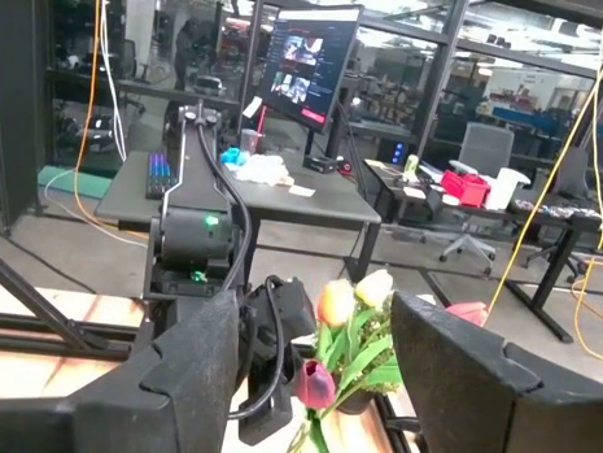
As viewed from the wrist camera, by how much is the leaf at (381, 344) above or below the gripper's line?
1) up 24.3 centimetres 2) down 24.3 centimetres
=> 2
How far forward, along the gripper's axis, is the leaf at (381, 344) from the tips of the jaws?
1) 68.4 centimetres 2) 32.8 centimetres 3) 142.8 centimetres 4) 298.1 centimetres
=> 2
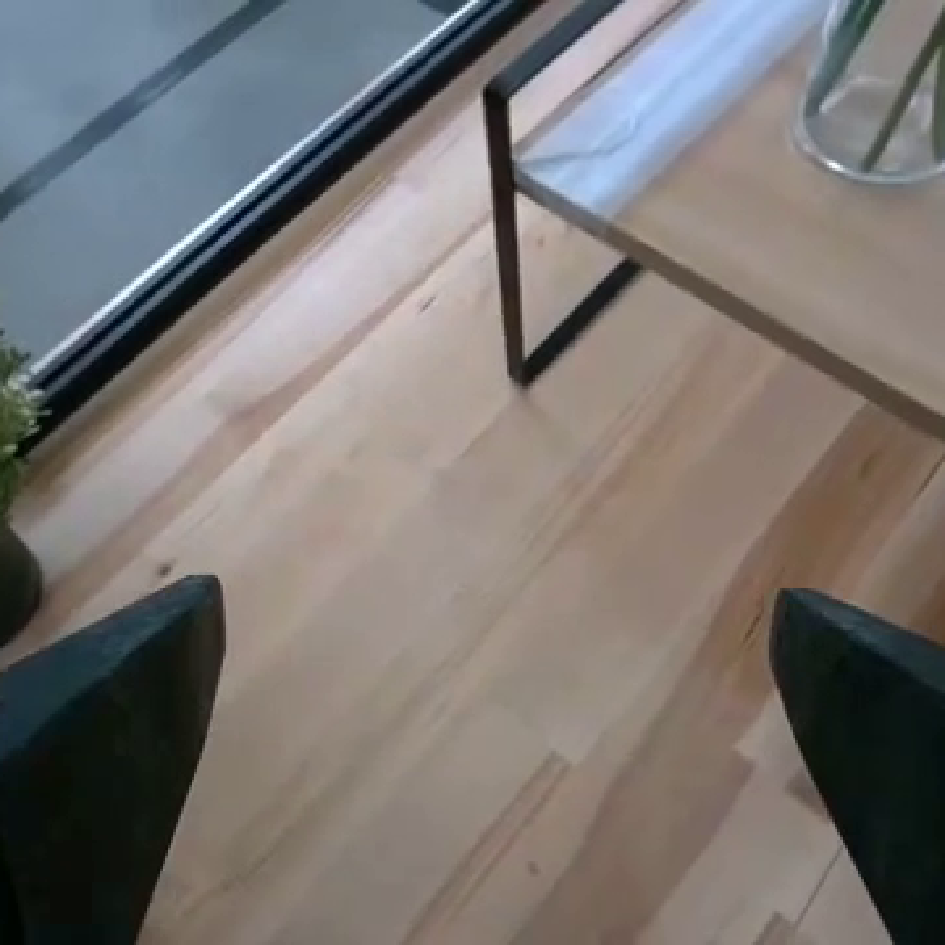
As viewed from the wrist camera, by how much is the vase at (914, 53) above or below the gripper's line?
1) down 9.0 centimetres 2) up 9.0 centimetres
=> 2
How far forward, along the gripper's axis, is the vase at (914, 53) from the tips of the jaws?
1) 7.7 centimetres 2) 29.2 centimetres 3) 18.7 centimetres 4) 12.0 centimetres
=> 3
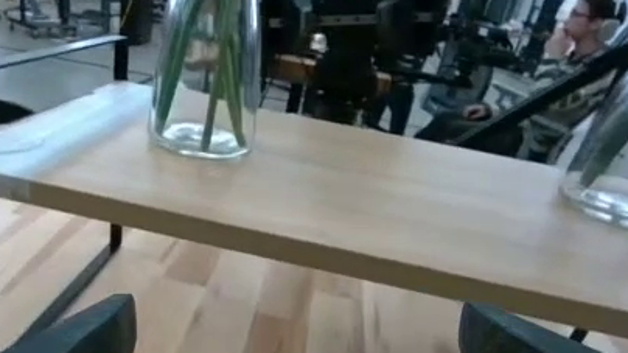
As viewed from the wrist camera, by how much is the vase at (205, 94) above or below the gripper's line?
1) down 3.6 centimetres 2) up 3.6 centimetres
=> 2
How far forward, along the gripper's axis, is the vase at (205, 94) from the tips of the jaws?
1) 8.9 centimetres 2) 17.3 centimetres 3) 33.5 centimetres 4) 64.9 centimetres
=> 2
